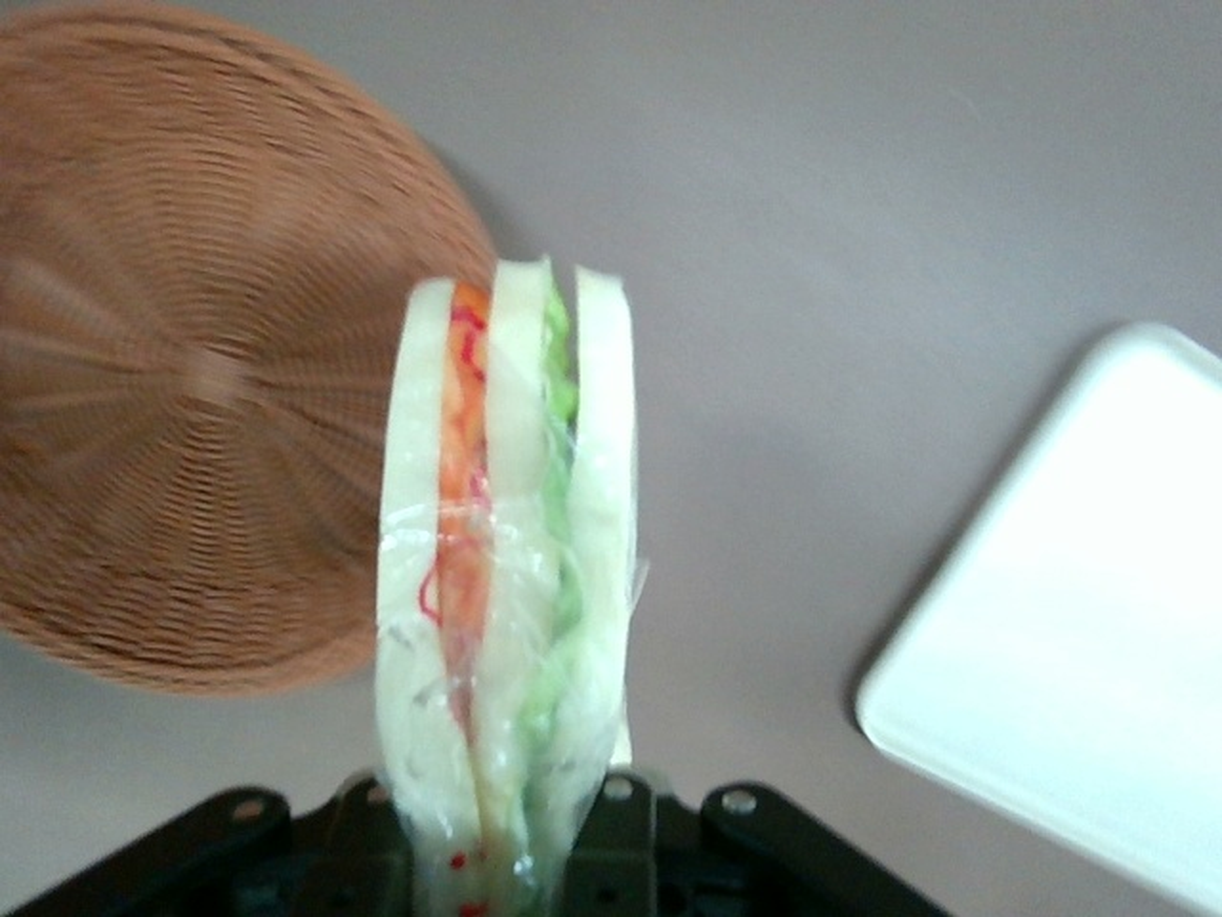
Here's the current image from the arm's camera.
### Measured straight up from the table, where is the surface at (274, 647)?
about 5.3 centimeters

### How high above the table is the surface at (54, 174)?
about 2.5 centimeters

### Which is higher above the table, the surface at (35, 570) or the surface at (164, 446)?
the surface at (35, 570)

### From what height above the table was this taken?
about 38.1 centimeters

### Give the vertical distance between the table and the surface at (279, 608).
about 3.9 centimeters

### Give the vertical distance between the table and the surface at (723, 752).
about 0.0 centimeters

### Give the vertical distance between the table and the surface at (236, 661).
about 5.9 centimeters

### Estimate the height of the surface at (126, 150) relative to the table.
about 2.2 centimeters

